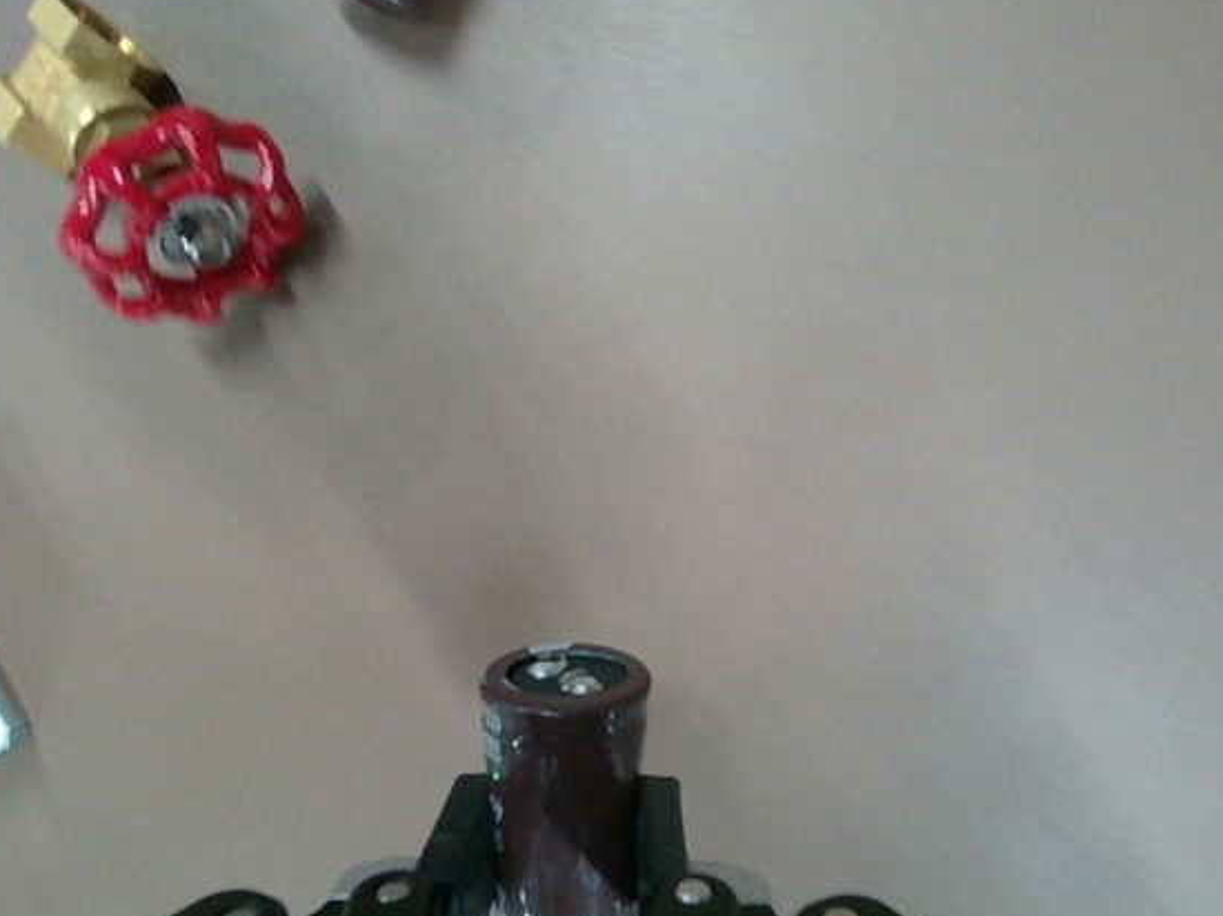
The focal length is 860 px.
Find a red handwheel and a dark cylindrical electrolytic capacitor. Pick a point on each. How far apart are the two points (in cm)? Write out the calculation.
Red handwheel: pixel (207, 232), depth ≈ 18.5 cm
Dark cylindrical electrolytic capacitor: pixel (563, 705), depth ≈ 14.3 cm
Gap across the image ≈ 12.3 cm
Depth gap = 18.5 − 14.3 = 4.2 cm
Distance = √(gap across the image² + depth gap²) = √(12.3² + 4.2²) = 13.0 cm
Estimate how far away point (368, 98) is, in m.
0.204
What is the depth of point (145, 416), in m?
0.229
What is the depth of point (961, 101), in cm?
18.7
